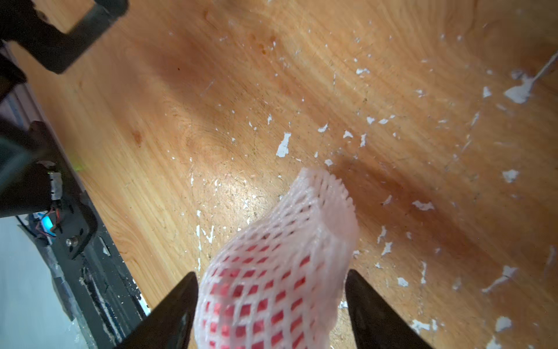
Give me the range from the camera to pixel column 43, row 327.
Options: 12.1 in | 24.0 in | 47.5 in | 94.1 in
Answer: 12.1 in
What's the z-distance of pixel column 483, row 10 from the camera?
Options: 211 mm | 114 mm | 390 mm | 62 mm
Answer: 114 mm
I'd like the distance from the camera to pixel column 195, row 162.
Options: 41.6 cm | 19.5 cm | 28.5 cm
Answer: 19.5 cm
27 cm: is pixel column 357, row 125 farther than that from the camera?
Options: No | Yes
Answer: No
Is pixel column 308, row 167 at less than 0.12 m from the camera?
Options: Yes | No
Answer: No
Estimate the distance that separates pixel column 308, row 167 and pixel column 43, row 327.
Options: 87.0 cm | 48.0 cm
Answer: 48.0 cm
